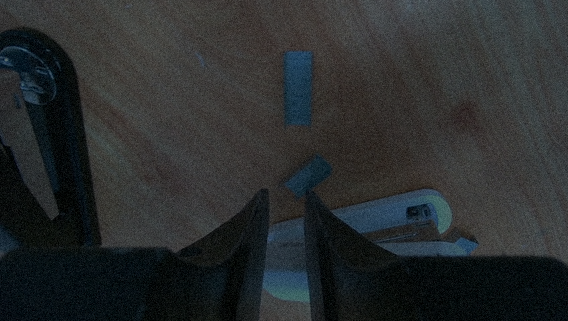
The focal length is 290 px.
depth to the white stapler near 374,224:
6.3 in
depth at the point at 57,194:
7.2 in
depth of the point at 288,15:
4.8 in
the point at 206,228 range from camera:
7.7 in
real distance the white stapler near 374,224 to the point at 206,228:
4.3 in
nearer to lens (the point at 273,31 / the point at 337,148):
the point at 273,31
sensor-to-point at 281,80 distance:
5.4 in
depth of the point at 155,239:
8.2 in
